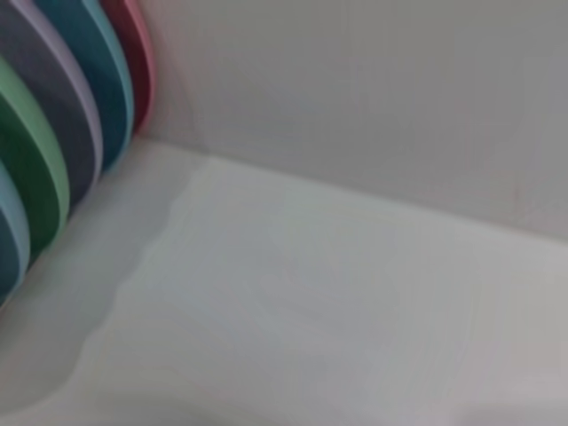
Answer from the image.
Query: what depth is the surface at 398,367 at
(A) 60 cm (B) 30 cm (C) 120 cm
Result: B
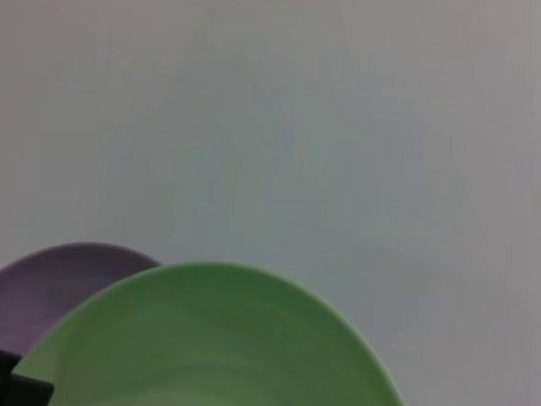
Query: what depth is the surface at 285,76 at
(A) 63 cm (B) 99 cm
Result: A
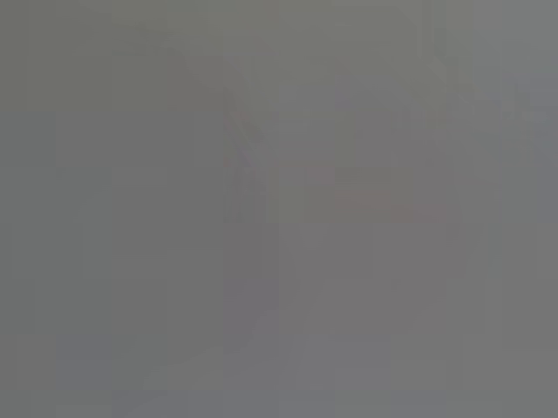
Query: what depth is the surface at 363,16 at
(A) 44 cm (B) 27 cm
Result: B
